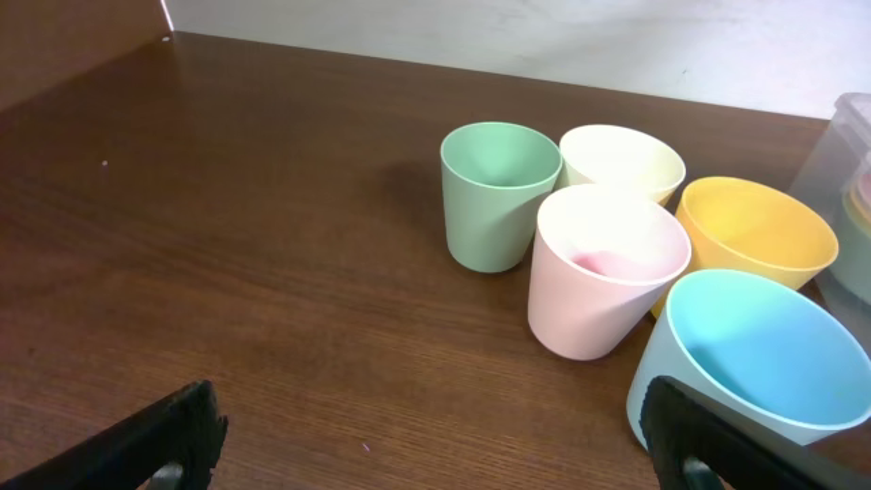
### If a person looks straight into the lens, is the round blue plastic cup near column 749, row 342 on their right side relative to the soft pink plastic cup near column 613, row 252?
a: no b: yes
a

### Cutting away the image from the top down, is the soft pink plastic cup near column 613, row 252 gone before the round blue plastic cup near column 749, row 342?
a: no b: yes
b

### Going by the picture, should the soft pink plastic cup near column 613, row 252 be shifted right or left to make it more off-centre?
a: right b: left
a

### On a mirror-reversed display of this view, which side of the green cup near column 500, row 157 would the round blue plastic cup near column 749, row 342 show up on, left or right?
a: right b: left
b

